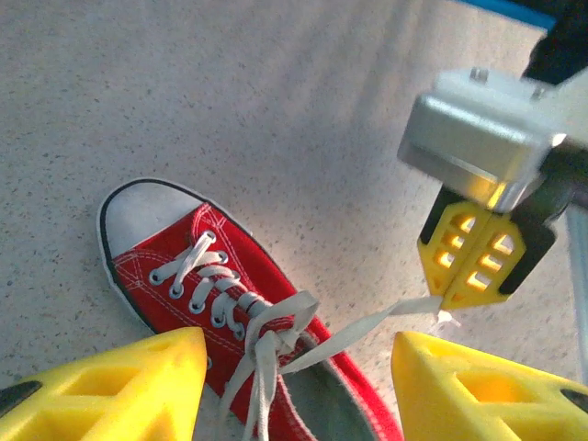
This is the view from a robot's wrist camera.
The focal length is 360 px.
how far is the shoe @ (x=185, y=262) off the gripper centerline, left or right? Measure in cm. Answer in JSON. Count right as positive.
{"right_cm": -6.7}
Along the tool's pointing axis, how far past the tip is the shoe @ (x=185, y=262)? Measure in cm. Answer in JSON.
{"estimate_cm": 10.8}
